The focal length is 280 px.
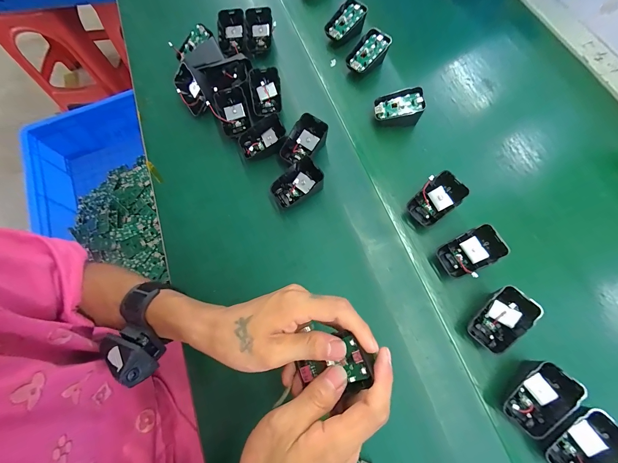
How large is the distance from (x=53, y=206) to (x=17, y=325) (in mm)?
727

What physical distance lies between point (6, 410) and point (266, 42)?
21.01 inches

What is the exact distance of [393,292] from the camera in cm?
34.0

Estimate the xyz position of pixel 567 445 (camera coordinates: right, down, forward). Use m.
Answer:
(0.251, 0.209, 0.272)

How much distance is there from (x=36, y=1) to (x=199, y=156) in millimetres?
1116

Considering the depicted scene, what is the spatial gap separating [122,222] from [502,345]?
0.86 metres

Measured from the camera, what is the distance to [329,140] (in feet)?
1.31

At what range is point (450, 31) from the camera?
2.247 feet

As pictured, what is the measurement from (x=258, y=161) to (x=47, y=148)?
2.705ft

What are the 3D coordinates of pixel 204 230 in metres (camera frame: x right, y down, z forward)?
(-0.144, -0.002, 0.385)

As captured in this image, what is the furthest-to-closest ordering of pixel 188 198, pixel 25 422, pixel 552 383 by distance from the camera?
pixel 188 198 > pixel 552 383 > pixel 25 422

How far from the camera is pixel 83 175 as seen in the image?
2.896 feet

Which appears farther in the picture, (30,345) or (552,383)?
(552,383)

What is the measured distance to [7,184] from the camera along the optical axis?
138.0 cm

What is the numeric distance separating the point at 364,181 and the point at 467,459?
0.33 m

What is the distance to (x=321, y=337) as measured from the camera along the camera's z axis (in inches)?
8.76

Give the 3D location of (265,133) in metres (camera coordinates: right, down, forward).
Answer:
(-0.062, -0.141, 0.401)

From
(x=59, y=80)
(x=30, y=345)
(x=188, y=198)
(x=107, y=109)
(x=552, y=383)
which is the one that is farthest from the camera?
(x=59, y=80)

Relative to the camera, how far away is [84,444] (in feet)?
0.82

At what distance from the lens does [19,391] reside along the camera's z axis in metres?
0.19

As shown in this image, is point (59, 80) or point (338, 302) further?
point (59, 80)

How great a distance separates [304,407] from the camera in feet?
0.69

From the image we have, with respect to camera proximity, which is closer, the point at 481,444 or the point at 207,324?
the point at 207,324
